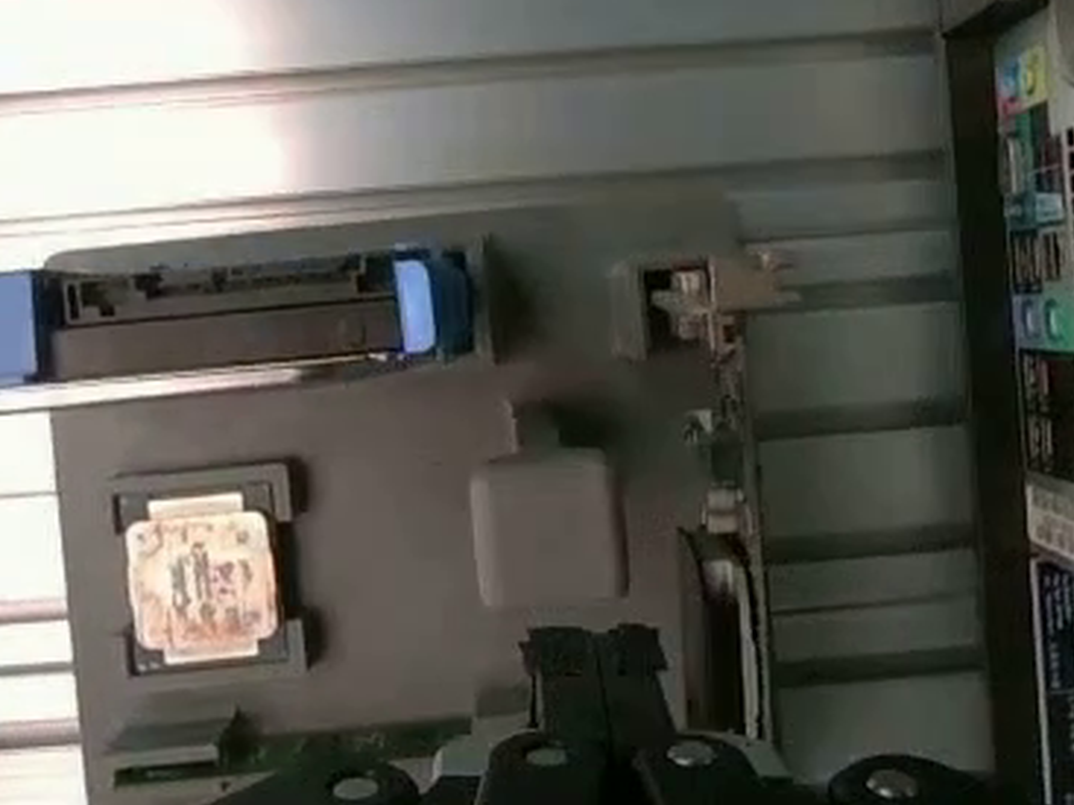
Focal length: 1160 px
true width of the processor chip - 0.044m
the processor chip depth from viewpoint - 0.342m
